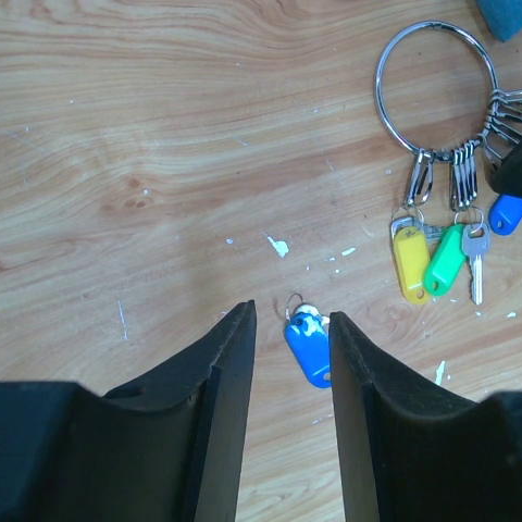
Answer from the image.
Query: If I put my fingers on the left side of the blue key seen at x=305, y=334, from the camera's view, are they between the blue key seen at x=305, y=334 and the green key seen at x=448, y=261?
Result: no
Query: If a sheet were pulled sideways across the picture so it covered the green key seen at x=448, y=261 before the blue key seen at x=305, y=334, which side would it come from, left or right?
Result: right
